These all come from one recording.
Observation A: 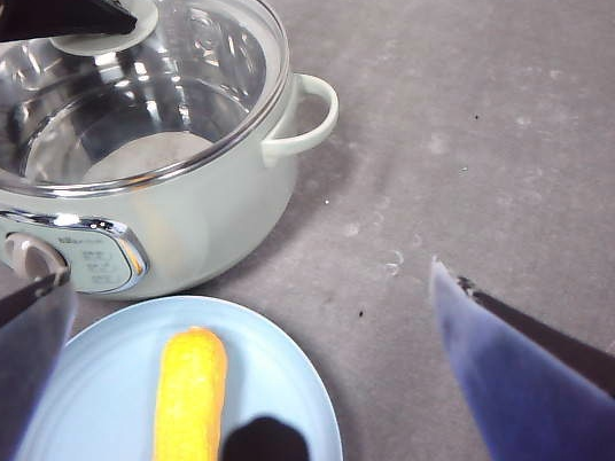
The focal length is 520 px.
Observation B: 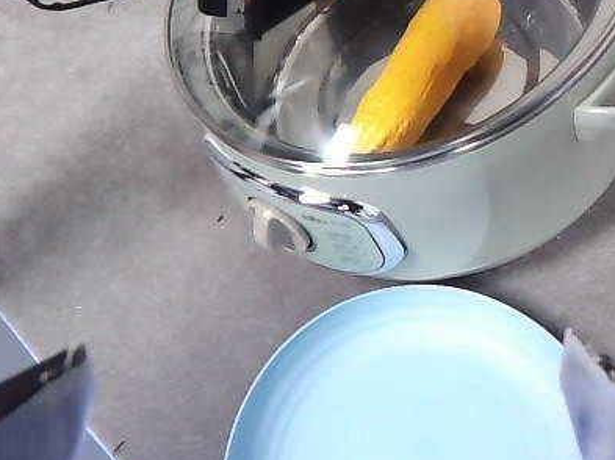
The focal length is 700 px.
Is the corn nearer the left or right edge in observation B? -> right
